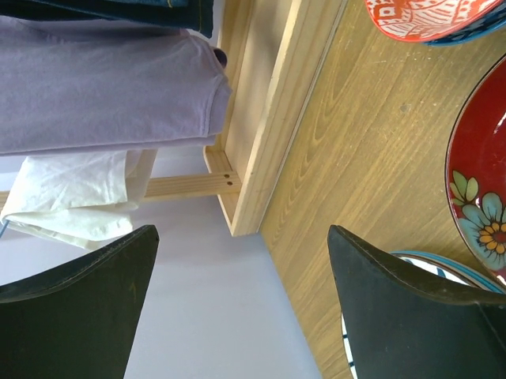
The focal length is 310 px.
**Someone facing the camera is told to glance toward the red floral plate seen at column 482, row 197. With 12 o'clock straight ahead, should they glance nearer 3 o'clock or 9 o'clock?**
9 o'clock

**If you read the photo like a line of Hebrew text, does the red-pink bowl seen at column 427, row 16 come before or after the middle?**
before

